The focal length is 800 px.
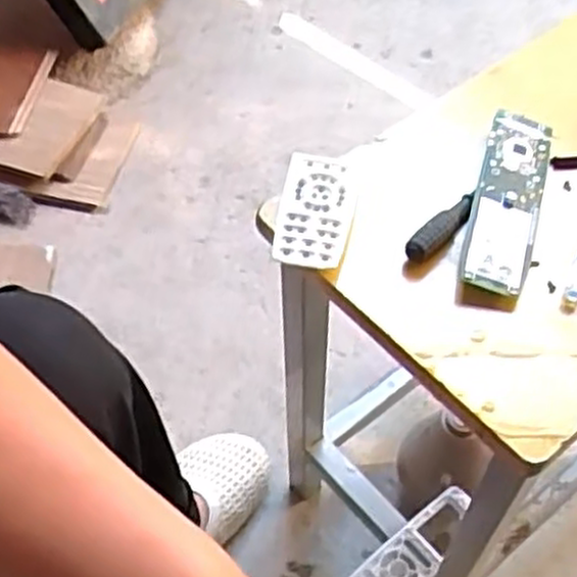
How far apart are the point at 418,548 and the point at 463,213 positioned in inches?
13.03

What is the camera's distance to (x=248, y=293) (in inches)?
40.31

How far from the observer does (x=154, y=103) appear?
121.3 cm

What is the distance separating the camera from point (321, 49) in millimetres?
1311

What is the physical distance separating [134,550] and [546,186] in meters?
0.355

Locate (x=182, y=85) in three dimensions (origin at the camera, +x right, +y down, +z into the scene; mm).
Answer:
(-152, -295, 1237)

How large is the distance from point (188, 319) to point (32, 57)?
0.467m

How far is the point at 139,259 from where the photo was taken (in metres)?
1.058

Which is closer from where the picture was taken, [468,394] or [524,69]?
[468,394]

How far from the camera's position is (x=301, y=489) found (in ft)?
2.743

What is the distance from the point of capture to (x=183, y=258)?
1059mm

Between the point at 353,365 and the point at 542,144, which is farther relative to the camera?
the point at 353,365

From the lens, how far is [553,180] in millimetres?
516

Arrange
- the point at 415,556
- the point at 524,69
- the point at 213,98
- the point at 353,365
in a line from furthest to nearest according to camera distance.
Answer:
1. the point at 213,98
2. the point at 353,365
3. the point at 415,556
4. the point at 524,69

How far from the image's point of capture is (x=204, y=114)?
1.197 m

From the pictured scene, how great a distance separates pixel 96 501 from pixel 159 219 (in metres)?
0.817

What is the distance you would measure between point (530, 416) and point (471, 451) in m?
0.311

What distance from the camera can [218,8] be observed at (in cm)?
134.4

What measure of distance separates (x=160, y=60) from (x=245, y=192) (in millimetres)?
280

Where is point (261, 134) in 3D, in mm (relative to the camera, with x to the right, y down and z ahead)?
(-35, -216, 1173)

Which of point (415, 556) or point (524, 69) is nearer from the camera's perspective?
point (524, 69)

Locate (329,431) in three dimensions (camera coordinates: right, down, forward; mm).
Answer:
(41, 145, 802)

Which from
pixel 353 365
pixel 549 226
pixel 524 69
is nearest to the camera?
pixel 549 226
